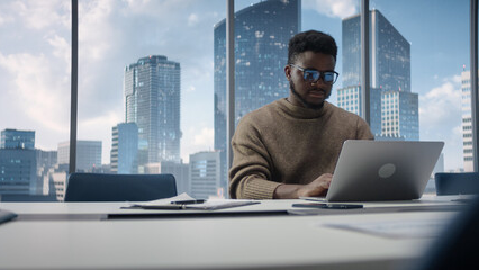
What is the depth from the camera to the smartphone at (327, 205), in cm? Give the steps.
Edges: (292, 204), (363, 207)
Physical size parallel to the image plane ~ 20.1 cm
Size in pixels = sqrt((363 - 292)**2 + (207 - 204)**2) = 71 px
Focal length ~ 460 px
Depth = focal length * physical size / size in pixels = 460 * 20.1 / 71 = 130.2 cm
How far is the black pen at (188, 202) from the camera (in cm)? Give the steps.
Edges: (170, 202), (205, 201)
Physical size parallel to the image plane ~ 10.7 cm
Size in pixels = sqrt((205 - 170)**2 + (202 - 201)**2) = 35 px
Depth = focal length * physical size / size in pixels = 460 * 10.7 / 35 = 140.6 cm
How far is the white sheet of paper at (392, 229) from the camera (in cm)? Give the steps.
Edges: (322, 224), (446, 224)
Physical size parallel to the image plane ~ 19.1 cm
Size in pixels = 446 - 322 = 124 px
Depth = focal length * physical size / size in pixels = 460 * 19.1 / 124 = 70.9 cm
